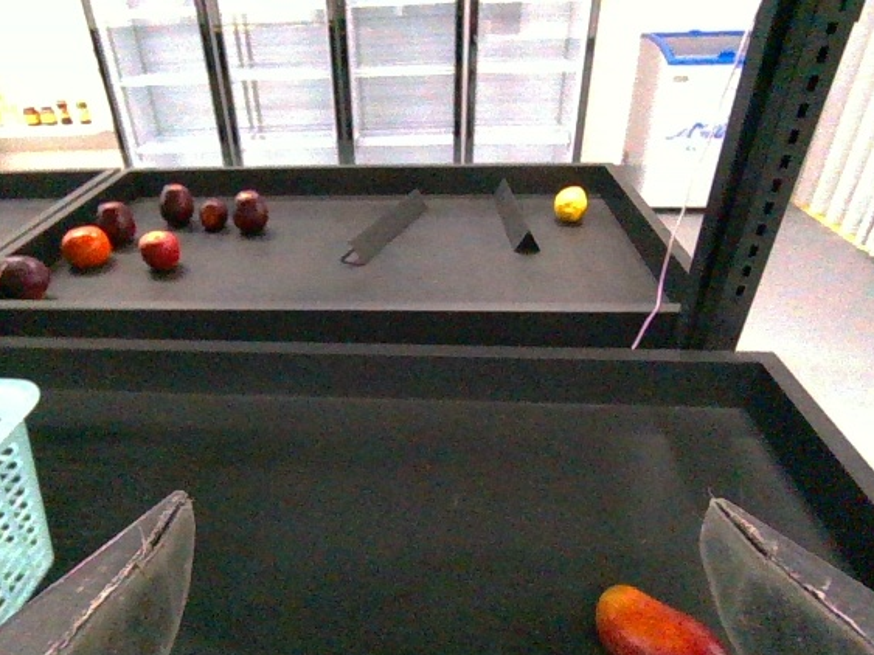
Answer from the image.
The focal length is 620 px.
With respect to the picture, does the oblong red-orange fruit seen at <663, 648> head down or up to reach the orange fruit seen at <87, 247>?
up
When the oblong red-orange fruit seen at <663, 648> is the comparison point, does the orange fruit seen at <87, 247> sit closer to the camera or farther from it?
farther
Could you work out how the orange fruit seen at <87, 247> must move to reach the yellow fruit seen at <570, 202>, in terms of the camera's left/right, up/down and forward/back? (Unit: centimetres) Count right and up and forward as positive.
(95.6, 10.9, 8.1)
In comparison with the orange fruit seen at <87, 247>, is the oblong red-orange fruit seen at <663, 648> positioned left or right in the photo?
right
